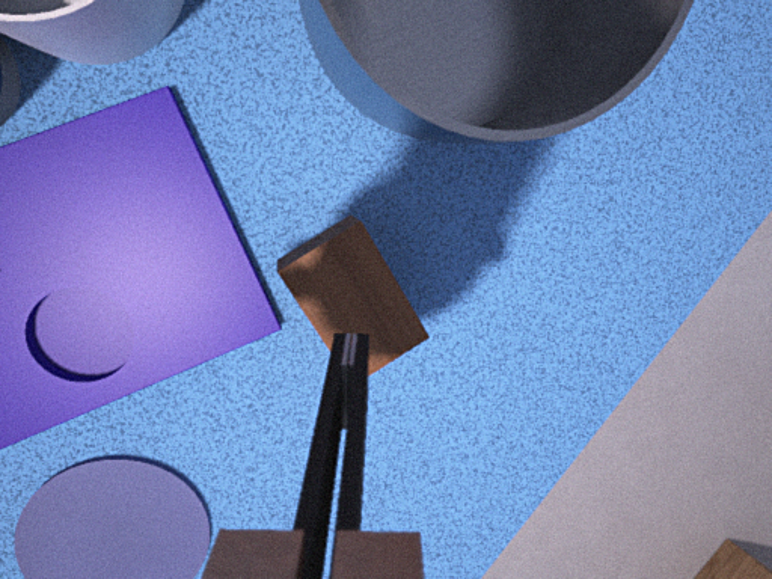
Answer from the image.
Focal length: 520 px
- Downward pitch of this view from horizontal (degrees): 73
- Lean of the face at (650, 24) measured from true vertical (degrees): 1
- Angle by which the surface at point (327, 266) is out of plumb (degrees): 90
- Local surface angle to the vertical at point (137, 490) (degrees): 90
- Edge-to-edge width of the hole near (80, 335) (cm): 4
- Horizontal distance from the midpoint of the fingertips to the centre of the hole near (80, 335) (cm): 11
